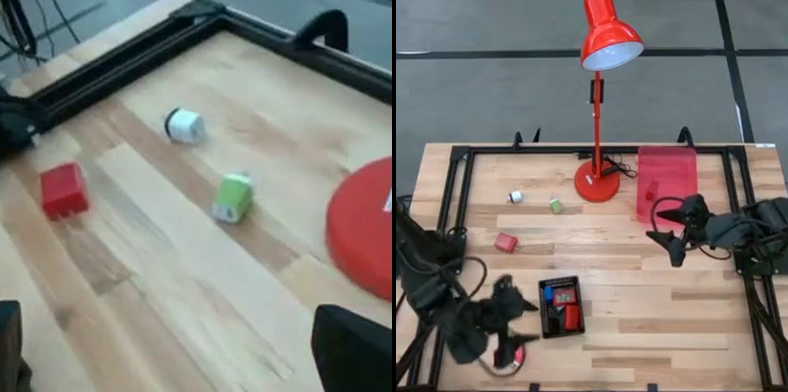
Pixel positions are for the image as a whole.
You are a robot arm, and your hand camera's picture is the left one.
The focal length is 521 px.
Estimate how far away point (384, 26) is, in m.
2.246
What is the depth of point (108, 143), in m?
0.635
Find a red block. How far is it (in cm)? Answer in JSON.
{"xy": [64, 191], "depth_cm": 55.4}
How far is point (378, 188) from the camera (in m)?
0.434
